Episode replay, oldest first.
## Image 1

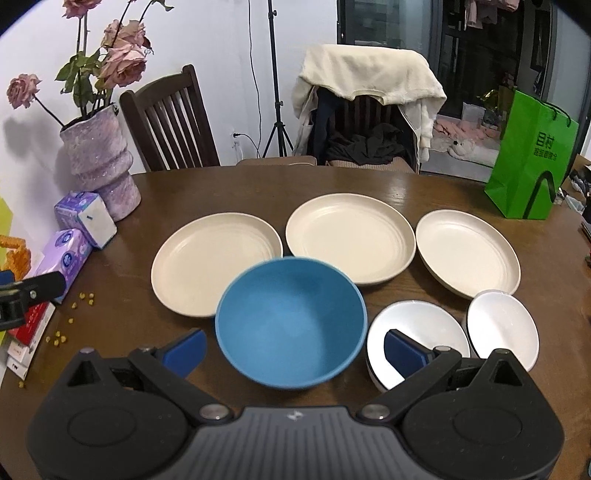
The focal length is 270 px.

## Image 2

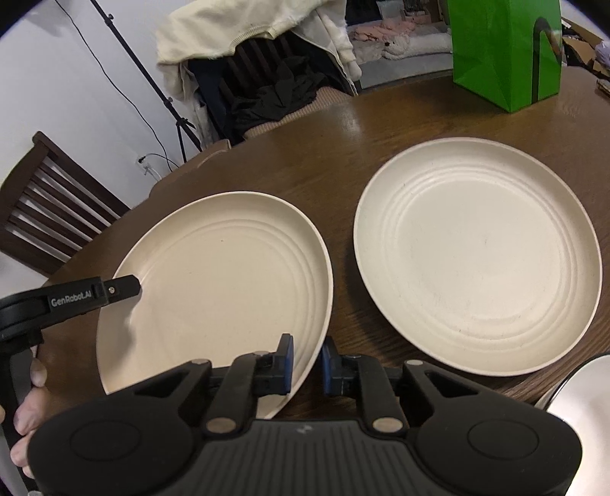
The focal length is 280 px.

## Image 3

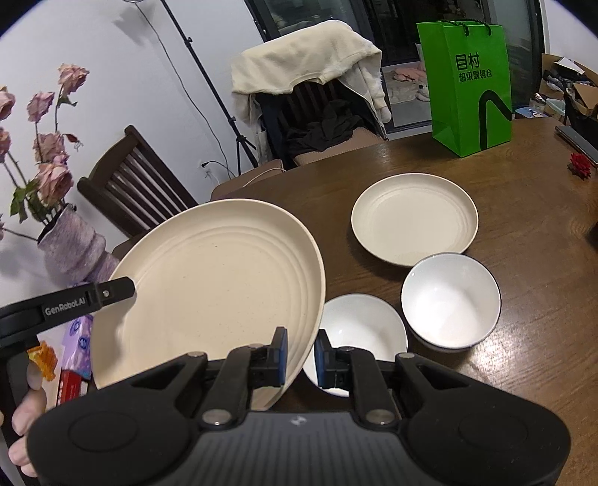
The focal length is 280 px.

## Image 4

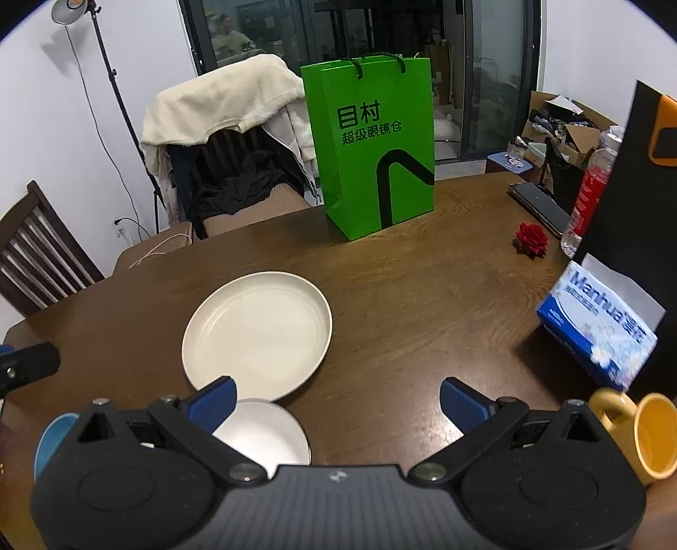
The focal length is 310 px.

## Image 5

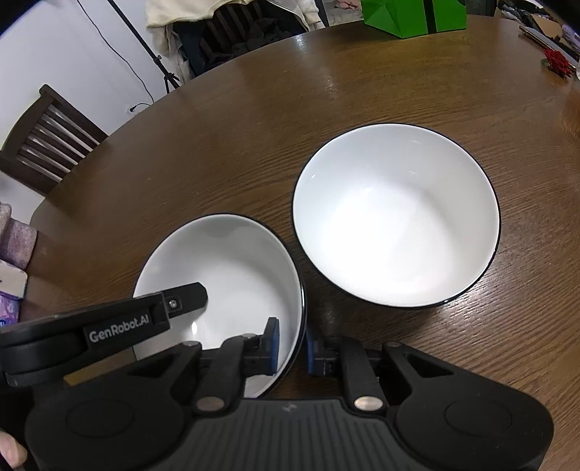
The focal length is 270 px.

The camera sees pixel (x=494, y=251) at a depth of 4.0 inches.
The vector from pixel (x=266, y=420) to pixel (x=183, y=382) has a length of 1.2 inches.
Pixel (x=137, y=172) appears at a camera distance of 12.5 inches.
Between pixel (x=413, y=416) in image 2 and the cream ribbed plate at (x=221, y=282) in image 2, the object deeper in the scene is the cream ribbed plate at (x=221, y=282) in image 2.
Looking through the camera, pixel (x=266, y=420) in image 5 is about 2.0 inches away.
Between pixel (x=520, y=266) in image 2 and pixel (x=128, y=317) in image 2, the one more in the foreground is pixel (x=520, y=266) in image 2.
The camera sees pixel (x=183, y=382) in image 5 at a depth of 2.7 inches.
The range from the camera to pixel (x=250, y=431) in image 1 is 1.9 inches.
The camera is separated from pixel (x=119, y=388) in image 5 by 2.1 inches.
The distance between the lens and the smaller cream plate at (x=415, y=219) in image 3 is 16.3 inches.
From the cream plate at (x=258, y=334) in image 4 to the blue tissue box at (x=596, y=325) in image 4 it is 16.2 inches.
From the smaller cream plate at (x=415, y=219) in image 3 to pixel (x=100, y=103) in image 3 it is 46.0 inches.
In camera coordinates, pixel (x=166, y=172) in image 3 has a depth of 41.6 inches.
